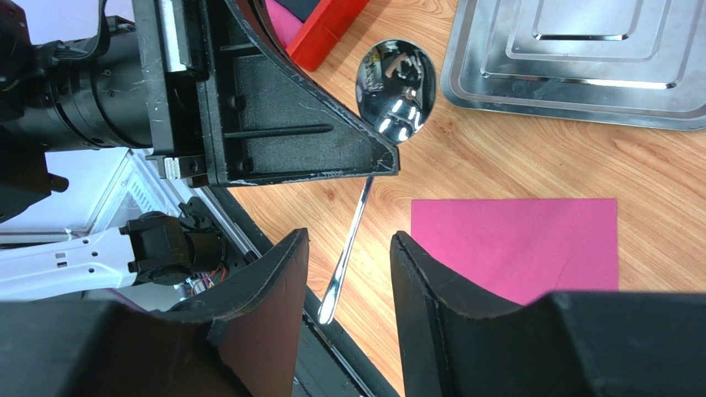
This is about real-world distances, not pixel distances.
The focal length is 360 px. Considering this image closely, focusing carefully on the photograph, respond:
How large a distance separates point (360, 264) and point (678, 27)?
1.297 ft

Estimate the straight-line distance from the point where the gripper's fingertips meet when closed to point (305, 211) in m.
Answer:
0.35

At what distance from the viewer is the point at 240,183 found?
6.44 inches

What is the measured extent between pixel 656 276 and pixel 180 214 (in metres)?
0.64

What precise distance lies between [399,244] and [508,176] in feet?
0.99

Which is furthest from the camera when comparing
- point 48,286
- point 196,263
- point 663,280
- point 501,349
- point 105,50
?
point 196,263

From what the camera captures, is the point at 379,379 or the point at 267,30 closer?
the point at 267,30

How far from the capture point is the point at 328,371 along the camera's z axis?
45.8cm

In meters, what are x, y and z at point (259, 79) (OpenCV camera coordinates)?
(-0.041, -0.055, 0.165)

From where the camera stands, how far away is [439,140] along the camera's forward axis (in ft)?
1.37

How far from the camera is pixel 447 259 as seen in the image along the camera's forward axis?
0.40m

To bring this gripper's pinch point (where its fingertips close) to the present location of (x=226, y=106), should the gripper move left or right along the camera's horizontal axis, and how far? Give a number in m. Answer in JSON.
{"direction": "left", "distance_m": 0.054}

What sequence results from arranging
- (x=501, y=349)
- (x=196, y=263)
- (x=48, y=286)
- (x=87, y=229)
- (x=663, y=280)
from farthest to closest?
(x=87, y=229) → (x=196, y=263) → (x=48, y=286) → (x=663, y=280) → (x=501, y=349)

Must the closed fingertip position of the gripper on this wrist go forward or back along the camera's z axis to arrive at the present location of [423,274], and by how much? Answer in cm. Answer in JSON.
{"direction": "back", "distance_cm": 5.4}

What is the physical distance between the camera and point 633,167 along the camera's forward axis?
0.33m

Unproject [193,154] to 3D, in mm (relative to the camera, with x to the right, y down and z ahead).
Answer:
(-70, -20, 161)

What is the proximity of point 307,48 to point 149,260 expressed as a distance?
328 mm

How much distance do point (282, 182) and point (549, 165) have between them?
12.19 inches

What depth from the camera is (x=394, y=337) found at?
424 millimetres

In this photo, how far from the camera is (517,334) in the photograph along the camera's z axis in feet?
0.13

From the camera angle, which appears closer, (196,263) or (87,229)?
(196,263)

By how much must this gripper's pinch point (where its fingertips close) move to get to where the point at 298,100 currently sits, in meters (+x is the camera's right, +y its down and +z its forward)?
(-0.022, -0.062, 0.015)

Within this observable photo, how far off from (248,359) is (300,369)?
0.46 m

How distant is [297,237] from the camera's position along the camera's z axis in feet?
0.44

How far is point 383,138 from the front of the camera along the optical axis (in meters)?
0.16

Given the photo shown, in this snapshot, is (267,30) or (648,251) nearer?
(267,30)

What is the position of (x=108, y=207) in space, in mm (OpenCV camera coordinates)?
(-484, 20, 711)
